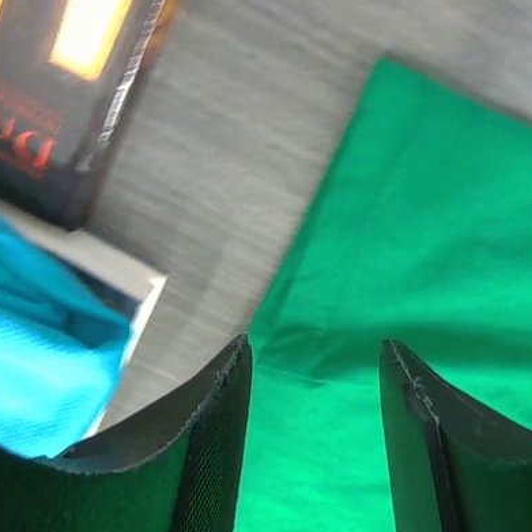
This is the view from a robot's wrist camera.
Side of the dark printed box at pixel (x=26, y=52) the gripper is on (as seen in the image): right
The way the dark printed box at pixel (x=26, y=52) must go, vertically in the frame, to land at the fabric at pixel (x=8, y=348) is down.
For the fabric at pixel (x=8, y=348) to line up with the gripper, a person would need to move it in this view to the right.
